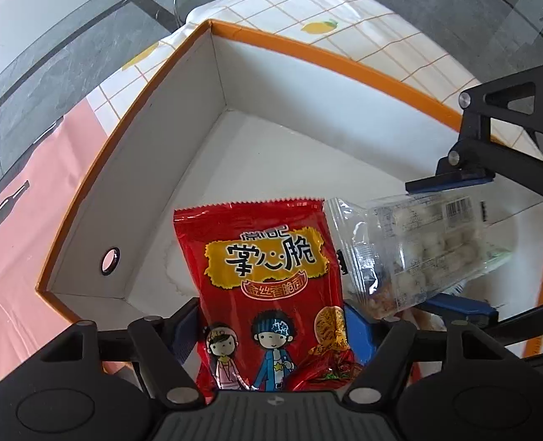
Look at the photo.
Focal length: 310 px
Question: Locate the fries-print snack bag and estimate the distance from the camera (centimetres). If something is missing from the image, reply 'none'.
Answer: none

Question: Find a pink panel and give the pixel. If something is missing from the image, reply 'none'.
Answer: <25, 204>

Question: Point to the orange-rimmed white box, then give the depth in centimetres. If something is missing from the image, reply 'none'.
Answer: <140, 187>, 21 cm

